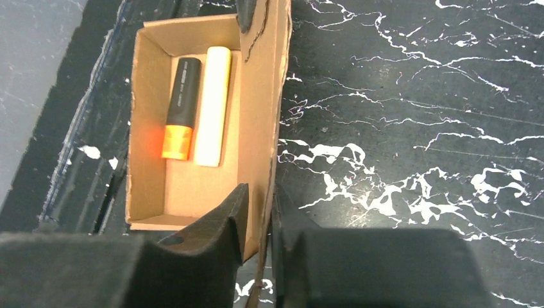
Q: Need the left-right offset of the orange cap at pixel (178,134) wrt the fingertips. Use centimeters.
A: left: 8cm
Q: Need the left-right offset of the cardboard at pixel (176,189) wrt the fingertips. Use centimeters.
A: left: 9cm
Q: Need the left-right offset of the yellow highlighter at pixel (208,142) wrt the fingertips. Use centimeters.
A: left: 5cm
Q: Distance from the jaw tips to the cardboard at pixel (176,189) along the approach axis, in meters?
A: approx. 0.07m
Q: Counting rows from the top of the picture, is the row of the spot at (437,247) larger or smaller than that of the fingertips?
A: larger
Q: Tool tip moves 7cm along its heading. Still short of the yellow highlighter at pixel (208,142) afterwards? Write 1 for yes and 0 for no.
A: 1
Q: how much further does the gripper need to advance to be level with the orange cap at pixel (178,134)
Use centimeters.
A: approx. 11cm
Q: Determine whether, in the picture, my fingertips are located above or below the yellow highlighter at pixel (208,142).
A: below
